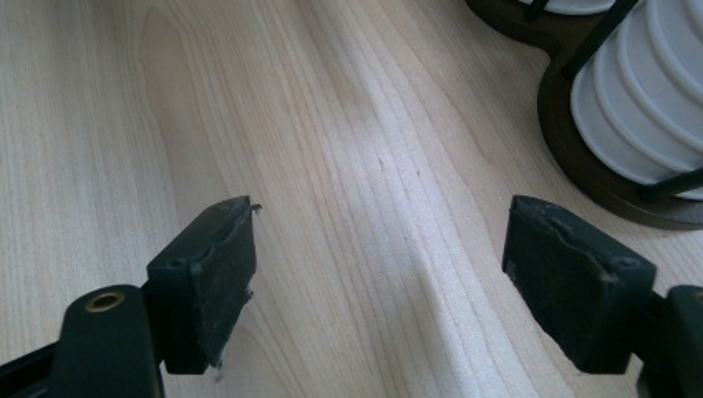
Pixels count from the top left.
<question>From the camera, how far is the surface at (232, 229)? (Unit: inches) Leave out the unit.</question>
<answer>3</answer>
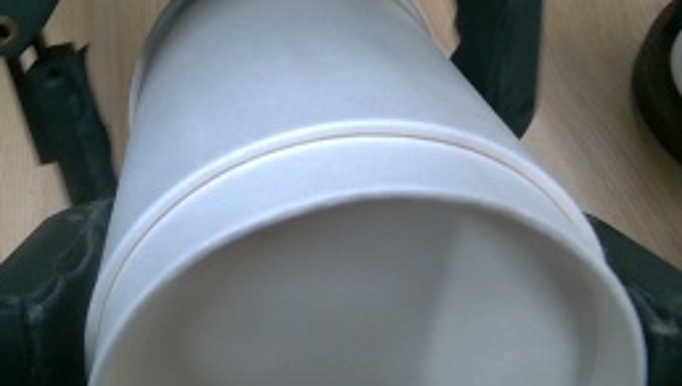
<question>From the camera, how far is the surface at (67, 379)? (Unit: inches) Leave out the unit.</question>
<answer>3</answer>
